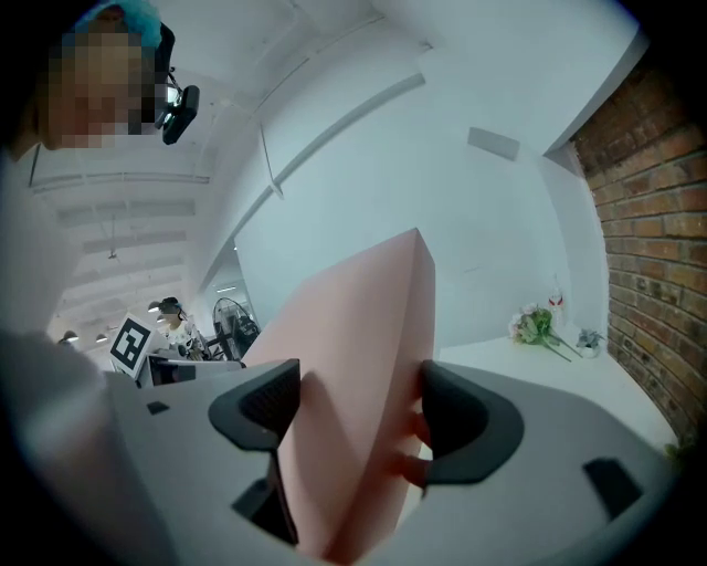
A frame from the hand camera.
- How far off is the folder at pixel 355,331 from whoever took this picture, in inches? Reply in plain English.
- 4.0 inches from the camera.
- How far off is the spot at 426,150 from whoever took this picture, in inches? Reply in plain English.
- About 26.0 inches.
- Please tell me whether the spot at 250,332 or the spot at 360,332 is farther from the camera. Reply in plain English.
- The spot at 250,332, I'd say.
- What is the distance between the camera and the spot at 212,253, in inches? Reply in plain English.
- Depth: 83.2 inches.
